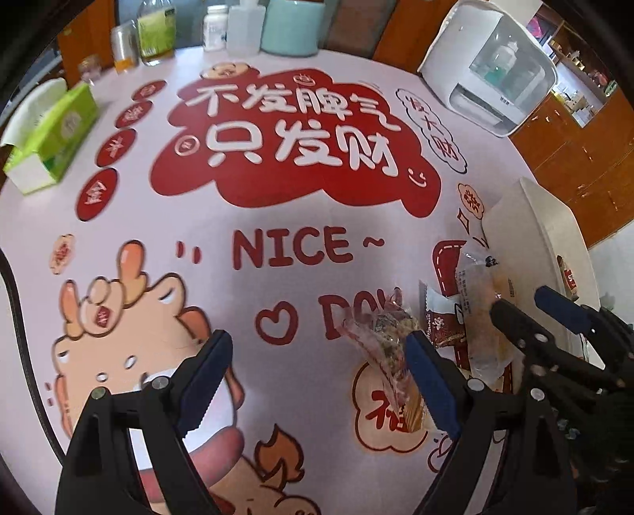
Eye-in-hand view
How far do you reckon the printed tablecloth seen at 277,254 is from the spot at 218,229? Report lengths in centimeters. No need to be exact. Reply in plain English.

The 3D distance between the printed tablecloth seen at 277,254 and the spot at 218,229 comes to 5 cm.

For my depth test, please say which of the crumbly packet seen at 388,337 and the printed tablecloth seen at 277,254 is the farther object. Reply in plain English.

Depth comparison of the crumbly packet seen at 388,337 and the printed tablecloth seen at 277,254: the farther is the printed tablecloth.

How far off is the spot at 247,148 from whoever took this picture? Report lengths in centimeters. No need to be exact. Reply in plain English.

Relative to the camera, the spot at 247,148 sits at a depth of 21 cm.

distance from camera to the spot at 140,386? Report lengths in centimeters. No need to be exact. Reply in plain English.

Relative to the camera, the spot at 140,386 sits at a depth of 12 cm.

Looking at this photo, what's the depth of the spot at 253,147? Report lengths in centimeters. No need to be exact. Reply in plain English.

Relative to the camera, the spot at 253,147 sits at a depth of 21 cm.

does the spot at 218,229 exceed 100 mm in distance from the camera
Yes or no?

yes

